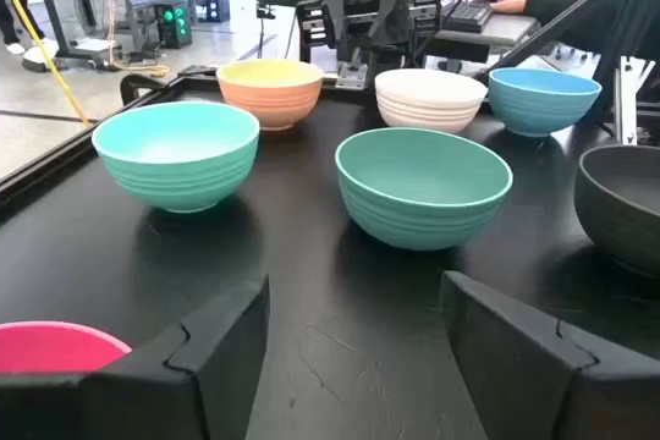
Q1. Calculate the end-effector-frame translation, excluding approach, that aligns the gripper with the magenta. In m, please.
A1. About 0.146m to the left and 0.059m down.

Q2. sideways move needed to align with the dark green bowl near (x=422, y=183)? In m, please.
A2. Estimate: 0.094m to the right.

Q3. How much further along its pointing direction must the tool tip go to reach the level of the magenta? In m, please.
A3. 0.053m more.

